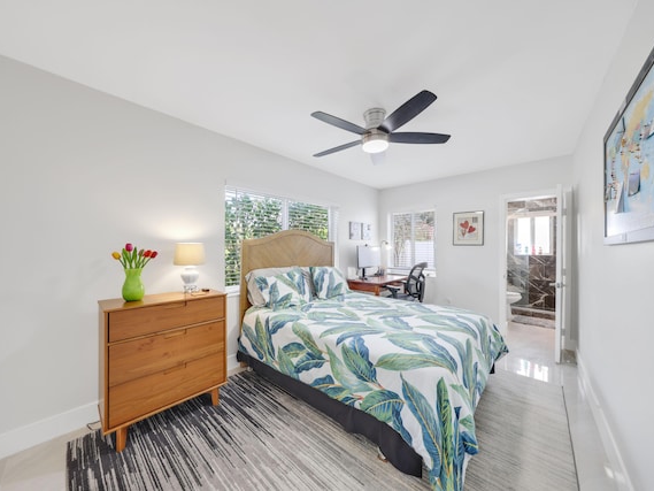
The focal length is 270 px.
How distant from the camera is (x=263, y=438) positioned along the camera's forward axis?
1911 mm

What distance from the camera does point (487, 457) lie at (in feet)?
5.67

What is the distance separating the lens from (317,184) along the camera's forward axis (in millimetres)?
4141

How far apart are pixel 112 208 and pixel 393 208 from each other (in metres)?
4.39

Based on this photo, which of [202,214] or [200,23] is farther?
[202,214]

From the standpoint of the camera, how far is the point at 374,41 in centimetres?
162

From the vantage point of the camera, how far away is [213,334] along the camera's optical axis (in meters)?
2.31

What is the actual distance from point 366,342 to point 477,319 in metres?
1.25

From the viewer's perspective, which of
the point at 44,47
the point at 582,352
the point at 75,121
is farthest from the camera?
the point at 582,352

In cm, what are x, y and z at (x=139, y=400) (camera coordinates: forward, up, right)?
(188, -109, -131)

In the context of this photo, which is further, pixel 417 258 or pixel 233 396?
pixel 417 258

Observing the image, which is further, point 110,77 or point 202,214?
point 202,214

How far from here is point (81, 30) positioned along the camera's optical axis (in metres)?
1.58

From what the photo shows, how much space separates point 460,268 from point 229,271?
142 inches

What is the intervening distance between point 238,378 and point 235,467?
3.78ft

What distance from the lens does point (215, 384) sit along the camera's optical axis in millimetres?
2312

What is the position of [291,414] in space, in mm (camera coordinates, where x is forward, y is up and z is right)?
(2180, -1374, -289)

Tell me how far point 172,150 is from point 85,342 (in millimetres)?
1792

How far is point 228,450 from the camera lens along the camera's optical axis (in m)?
1.81

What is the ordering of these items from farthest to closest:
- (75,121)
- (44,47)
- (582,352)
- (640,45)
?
(582,352)
(75,121)
(44,47)
(640,45)

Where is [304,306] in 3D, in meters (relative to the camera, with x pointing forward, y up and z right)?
(2.91, -0.66, -0.25)

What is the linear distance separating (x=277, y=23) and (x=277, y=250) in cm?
236

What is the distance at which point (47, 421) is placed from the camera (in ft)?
6.29
